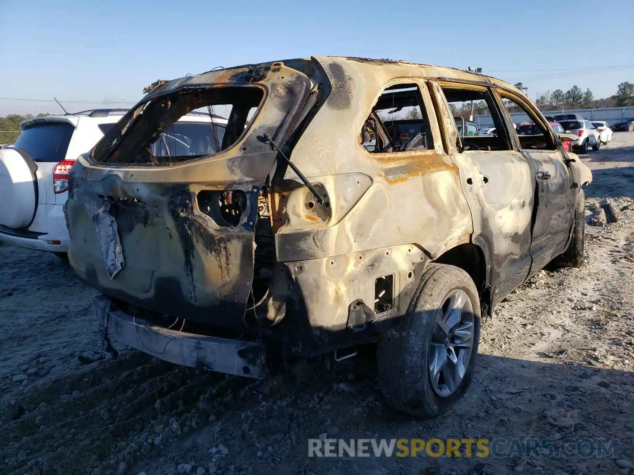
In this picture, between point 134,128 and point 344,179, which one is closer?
point 344,179

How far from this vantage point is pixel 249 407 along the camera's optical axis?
3057 mm

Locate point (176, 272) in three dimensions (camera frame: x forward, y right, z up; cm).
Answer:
(247, -72, -18)

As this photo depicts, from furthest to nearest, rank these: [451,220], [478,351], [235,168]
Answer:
1. [478,351]
2. [451,220]
3. [235,168]

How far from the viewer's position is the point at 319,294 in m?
2.24

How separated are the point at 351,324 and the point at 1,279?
572cm

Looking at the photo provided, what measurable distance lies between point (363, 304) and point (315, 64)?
133 centimetres

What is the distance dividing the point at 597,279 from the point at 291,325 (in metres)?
4.35

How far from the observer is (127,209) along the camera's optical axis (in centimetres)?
262

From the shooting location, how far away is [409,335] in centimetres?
263

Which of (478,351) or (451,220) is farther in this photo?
(478,351)

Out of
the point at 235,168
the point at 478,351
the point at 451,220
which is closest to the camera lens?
the point at 235,168

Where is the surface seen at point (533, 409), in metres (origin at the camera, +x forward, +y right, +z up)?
(2.96, 1.33, -1.06)

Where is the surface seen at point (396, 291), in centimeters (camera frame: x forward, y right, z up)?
(255, 42, -29)

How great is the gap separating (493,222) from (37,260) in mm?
6520

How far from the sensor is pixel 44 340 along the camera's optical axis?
4.27 meters

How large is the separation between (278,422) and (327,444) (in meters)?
0.36

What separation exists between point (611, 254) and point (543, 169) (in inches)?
113

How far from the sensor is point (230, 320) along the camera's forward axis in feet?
7.69

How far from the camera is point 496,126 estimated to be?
13.2 ft

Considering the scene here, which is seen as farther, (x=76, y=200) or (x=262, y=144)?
(x=76, y=200)

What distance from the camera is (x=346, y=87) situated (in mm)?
2564

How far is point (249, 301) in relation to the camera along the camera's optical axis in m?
2.31
